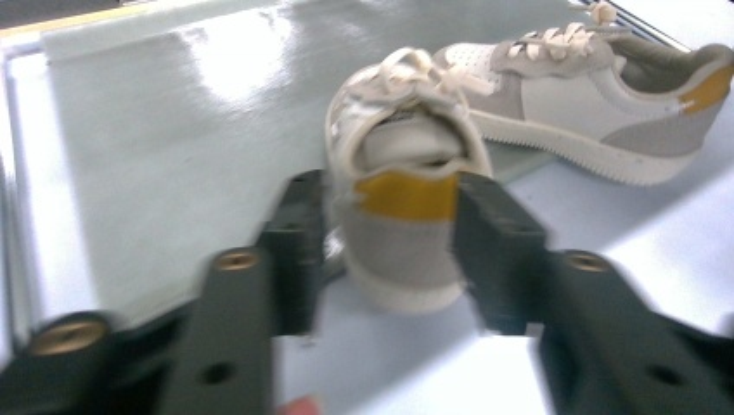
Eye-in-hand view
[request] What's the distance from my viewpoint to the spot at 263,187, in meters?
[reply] About 0.216m from the camera.
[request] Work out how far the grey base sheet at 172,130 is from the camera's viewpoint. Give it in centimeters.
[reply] The depth is 23.6cm.
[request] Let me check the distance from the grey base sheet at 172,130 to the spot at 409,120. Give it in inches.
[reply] approx 6.6in
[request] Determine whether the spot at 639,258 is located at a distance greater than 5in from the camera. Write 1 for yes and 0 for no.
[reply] 1
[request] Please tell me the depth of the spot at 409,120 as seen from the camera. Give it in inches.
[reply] That's 5.6in.
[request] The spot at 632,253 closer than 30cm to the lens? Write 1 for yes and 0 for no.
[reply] 1
